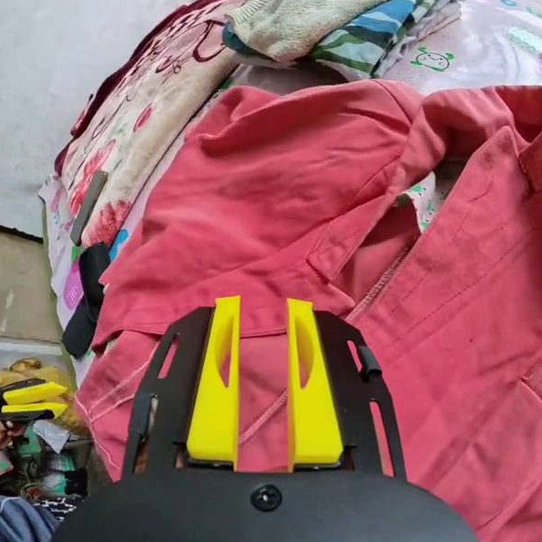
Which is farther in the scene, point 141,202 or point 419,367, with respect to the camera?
point 141,202

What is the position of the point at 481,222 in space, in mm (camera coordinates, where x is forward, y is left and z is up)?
(177, -182, 46)

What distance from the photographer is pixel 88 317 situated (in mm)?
432

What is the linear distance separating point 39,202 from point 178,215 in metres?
1.846

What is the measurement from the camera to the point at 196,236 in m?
0.327

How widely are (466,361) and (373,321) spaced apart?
94mm

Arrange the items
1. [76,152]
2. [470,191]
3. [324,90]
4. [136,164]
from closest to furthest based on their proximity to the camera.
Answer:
[470,191]
[324,90]
[136,164]
[76,152]

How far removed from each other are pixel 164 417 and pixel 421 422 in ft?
0.731

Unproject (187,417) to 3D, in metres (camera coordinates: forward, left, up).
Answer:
(0.061, 0.023, -0.040)

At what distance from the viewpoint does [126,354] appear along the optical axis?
320mm

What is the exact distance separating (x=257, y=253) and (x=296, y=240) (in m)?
0.052

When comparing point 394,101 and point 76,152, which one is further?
point 76,152

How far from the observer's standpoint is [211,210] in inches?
13.45

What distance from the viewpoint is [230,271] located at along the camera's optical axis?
31.9 centimetres

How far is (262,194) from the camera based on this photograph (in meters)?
0.314

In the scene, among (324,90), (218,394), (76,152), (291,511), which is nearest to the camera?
(291,511)

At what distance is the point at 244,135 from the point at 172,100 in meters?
0.372

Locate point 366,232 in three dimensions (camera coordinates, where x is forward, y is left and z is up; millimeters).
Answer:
(237, -92, 38)

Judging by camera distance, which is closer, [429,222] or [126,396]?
[429,222]

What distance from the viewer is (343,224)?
0.263 meters

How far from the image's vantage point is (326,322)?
0.100 m

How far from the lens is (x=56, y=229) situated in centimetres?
90.5

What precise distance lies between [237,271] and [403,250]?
0.192m
